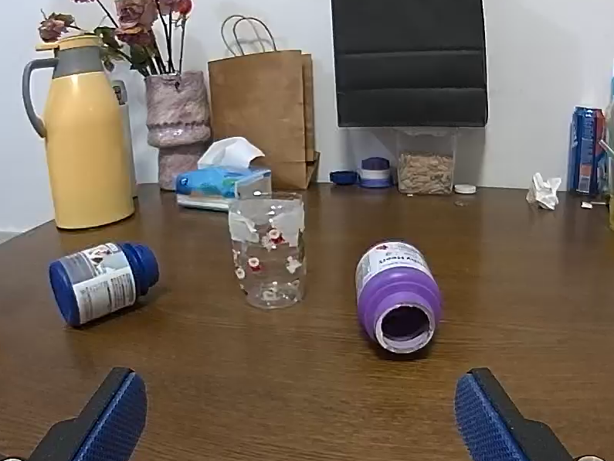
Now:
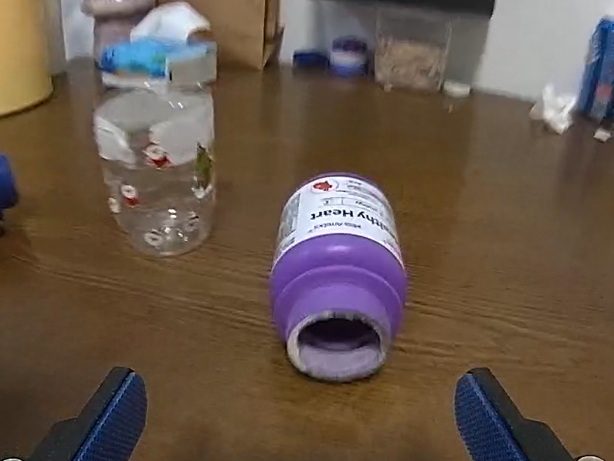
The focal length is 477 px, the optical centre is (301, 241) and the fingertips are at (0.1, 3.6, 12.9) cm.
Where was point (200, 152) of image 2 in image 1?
[299, 236]
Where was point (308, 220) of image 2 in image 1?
[377, 264]
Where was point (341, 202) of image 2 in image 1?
[396, 253]
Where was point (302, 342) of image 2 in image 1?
[383, 328]
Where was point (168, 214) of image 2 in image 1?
[272, 284]
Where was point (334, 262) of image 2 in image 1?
[398, 280]
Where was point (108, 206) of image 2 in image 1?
[233, 276]
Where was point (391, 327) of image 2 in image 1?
[435, 316]
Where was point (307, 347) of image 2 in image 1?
[386, 331]
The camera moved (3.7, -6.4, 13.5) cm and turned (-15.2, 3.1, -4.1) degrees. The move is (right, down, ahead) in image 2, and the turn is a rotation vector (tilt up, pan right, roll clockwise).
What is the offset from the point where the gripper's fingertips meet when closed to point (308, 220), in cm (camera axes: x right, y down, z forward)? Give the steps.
Same point in image 1: (377, 264)
Lens distortion: small
Without the rotation = (377, 264) rotated by (15.2, -3.1, 4.1) degrees = (355, 141)
Disparity in y = 141 - 220 = -79 px
Pixels from centre = 141 - 241 = -100 px
Depth = (focal length * move down - pixels from centre * move ahead) / disparity = (477 * (-6.4) - (-100) * 13.5) / (-79) = (-3052.8 - (-1350)) / (-79) = -1702.8 / (-79) = 21.6 cm
Right of the camera = (x - centre x) * depth / focal length = (308 - 301) * 21.6 / 477 = 0.3 cm
Down from the camera = (y - centre y) * depth / focal length = (220 - 241) * 21.6 / 477 = -1.0 cm
From the fingertips = (right, down, depth) - fingertips = (0.3, -1.0, 21.6) - (0.1, 3.6, 12.9) = (0.2, -4.6, 8.7) cm
Would closing now pinch that exact spot? no
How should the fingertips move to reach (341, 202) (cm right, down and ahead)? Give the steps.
Same point in image 1: (396, 253)
Lens distortion: small
Without the rotation = (396, 253) rotated by (15.2, -3.1, 4.1) degrees = (375, 131)
Disparity in y = 131 - 202 = -71 px
Pixels from centre = 131 - 241 = -110 px
Depth = (focal length * move down - pixels from centre * move ahead) / disparity = (477 * (-6.4) - (-110) * 13.5) / (-71) = (-3052.8 - (-1485)) / (-71) = -1567.8 / (-71) = 22.1 cm
Right of the camera = (x - centre x) * depth / focal length = (341 - 301) * 22.1 / 477 = 1.9 cm
Down from the camera = (y - centre y) * depth / focal length = (202 - 241) * 22.1 / 477 = -1.8 cm
From the fingertips = (right, down, depth) - fingertips = (1.9, -1.8, 22.1) - (0.1, 3.6, 12.9) = (1.8, -5.4, 9.2) cm
Would closing now pinch that exact spot? no
